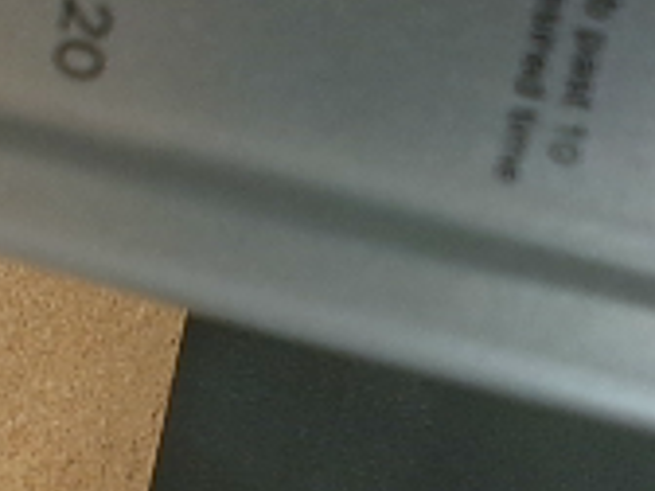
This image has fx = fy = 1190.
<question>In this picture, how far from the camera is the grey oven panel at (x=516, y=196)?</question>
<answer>It's about 6.1 cm away.</answer>
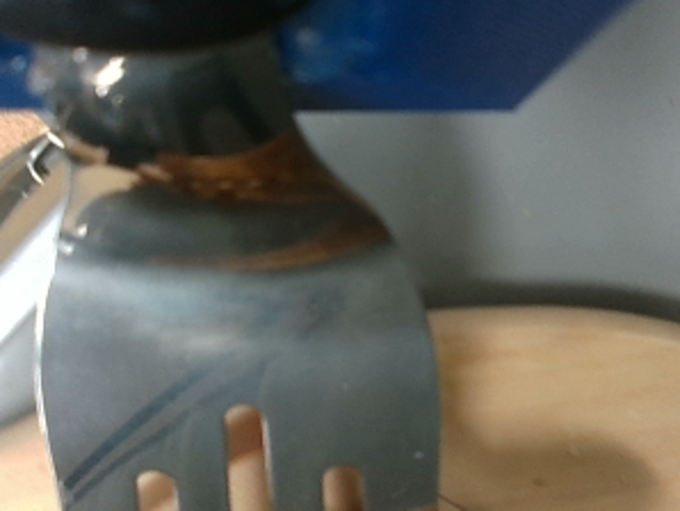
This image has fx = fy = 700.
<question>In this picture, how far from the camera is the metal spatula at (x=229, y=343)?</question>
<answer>It's about 8.1 cm away.</answer>
